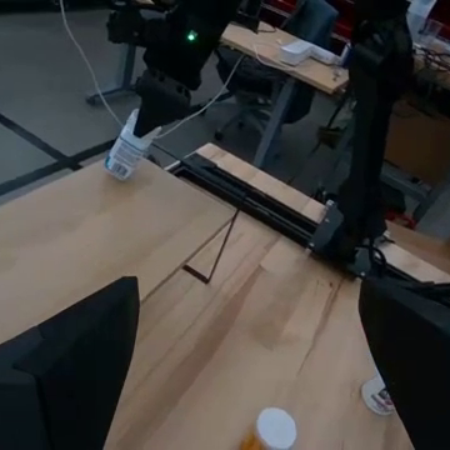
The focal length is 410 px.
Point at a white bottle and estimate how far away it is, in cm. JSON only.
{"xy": [129, 151], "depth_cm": 50.5}
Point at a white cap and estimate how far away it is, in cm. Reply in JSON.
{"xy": [275, 426], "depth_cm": 43.3}
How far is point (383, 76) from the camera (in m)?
0.520
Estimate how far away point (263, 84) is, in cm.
272.8
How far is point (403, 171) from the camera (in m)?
2.512
